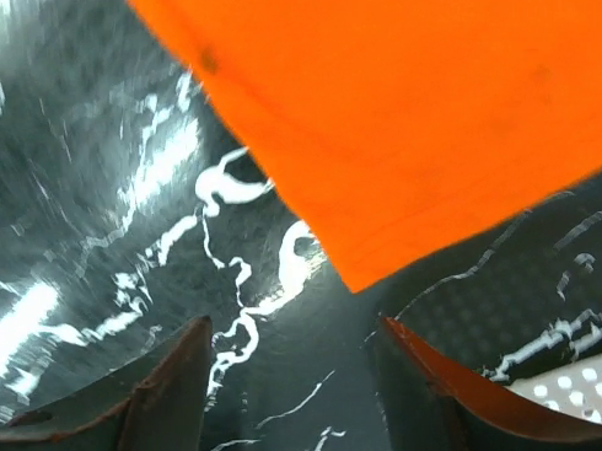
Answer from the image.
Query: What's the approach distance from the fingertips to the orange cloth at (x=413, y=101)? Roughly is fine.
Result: Approximately 7 centimetres.
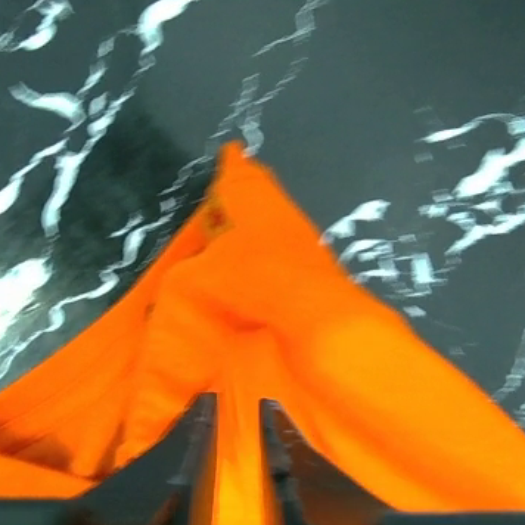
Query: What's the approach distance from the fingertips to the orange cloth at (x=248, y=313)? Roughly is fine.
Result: Approximately 7 centimetres.
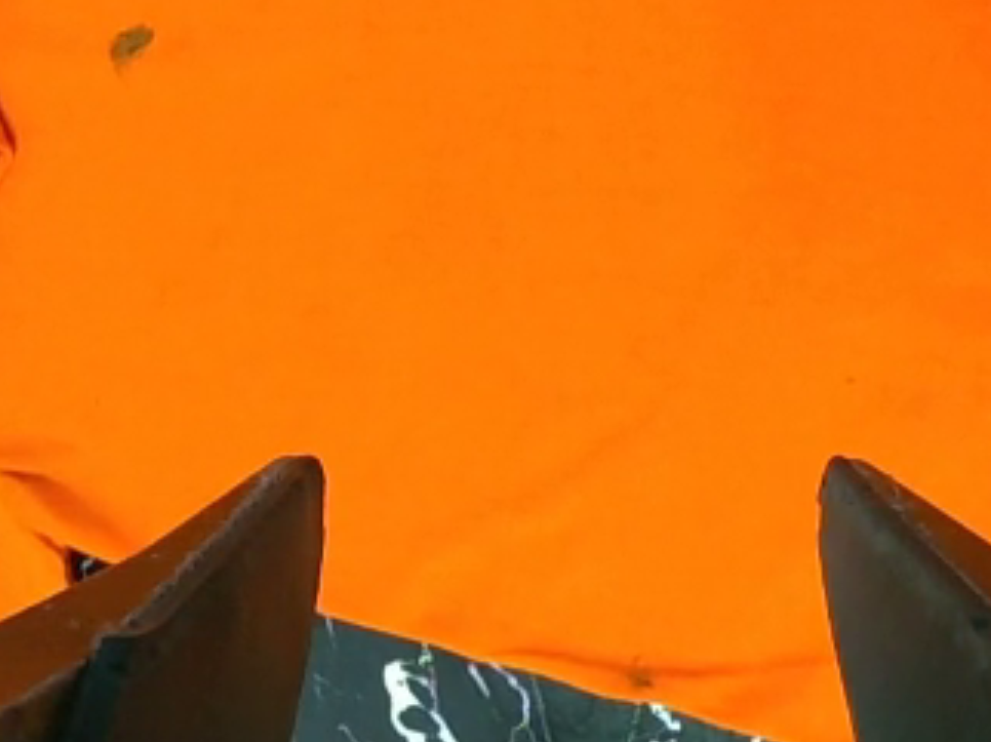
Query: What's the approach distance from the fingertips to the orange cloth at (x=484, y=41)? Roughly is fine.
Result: Approximately 16 centimetres.
